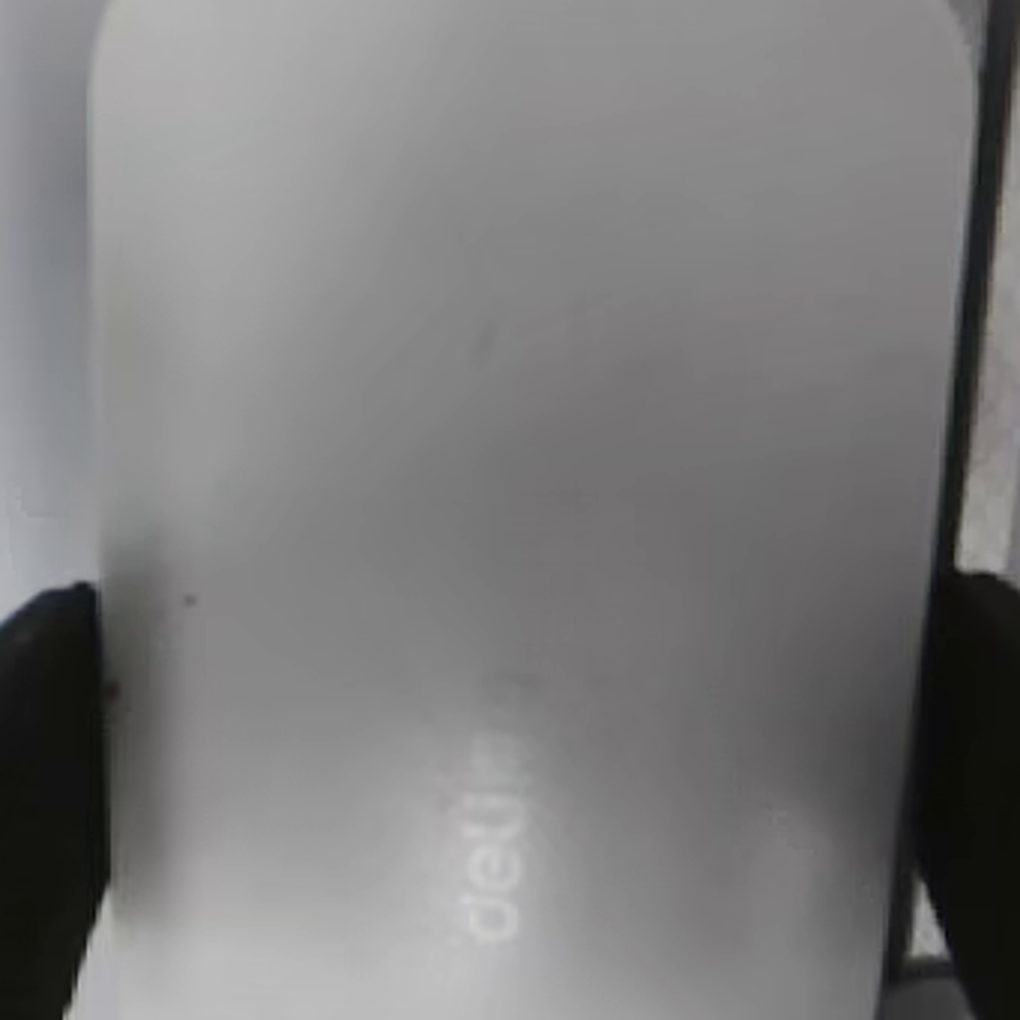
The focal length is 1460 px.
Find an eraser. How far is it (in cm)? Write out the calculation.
Position in the image: (521, 303)
Opposite edges: (103, 510), (937, 510)
Apparent size = 937 - 103 = 834 px
Physical size ≈ 6.2 cm
Depth = focal length * physical size / apparent size = 1460 * 6.2 / 834 = 10.9 cm
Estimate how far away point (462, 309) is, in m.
0.104
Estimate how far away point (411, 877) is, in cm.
11.4
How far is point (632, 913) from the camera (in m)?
0.115
